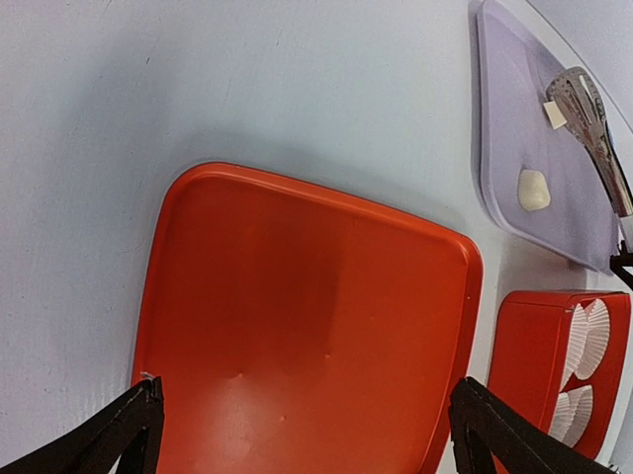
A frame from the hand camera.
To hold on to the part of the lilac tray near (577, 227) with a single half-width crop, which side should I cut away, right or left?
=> left
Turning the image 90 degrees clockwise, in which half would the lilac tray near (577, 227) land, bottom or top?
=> bottom
